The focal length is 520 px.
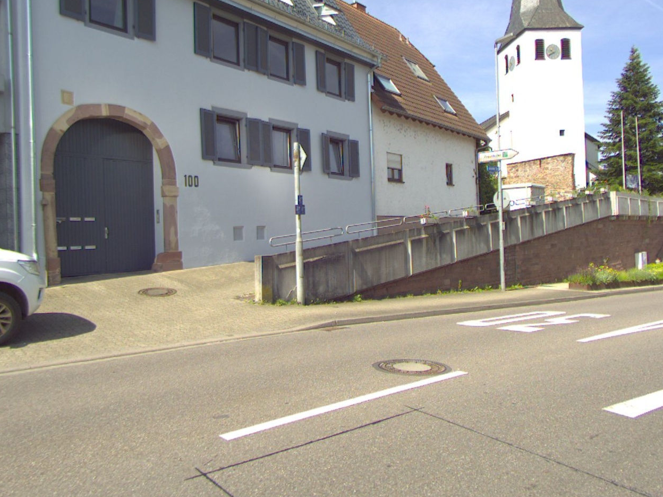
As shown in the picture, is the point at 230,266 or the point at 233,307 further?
the point at 230,266

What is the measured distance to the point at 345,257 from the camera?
12.8 m

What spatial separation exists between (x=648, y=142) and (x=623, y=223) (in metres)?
22.1

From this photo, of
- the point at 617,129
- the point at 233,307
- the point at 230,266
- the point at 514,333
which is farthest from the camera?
the point at 617,129

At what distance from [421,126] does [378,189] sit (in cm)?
481

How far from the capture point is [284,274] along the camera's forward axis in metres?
11.1

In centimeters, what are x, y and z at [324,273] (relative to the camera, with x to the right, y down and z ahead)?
(-17, 54, 1208)

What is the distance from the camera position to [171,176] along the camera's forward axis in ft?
43.8

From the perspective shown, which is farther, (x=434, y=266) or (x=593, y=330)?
(x=434, y=266)

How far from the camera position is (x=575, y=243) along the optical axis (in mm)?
26242

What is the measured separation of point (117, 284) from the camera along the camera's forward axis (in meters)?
11.2

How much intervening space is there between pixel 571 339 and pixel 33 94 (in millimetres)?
11041

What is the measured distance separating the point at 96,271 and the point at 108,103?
3899 millimetres

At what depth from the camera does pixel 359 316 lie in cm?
990

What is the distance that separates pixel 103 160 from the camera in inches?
492

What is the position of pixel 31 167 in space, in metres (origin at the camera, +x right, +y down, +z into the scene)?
(-6.35, -1.64, 10.56)

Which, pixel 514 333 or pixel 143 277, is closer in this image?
pixel 514 333

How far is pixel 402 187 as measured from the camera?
2268 cm

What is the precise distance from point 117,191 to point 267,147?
503 cm

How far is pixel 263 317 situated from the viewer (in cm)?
922

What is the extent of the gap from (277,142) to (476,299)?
26.1 ft

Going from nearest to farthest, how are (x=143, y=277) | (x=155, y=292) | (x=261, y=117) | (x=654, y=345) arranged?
(x=654, y=345)
(x=155, y=292)
(x=143, y=277)
(x=261, y=117)

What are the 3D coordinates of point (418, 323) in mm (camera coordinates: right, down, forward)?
(1519, 1272, 9431)
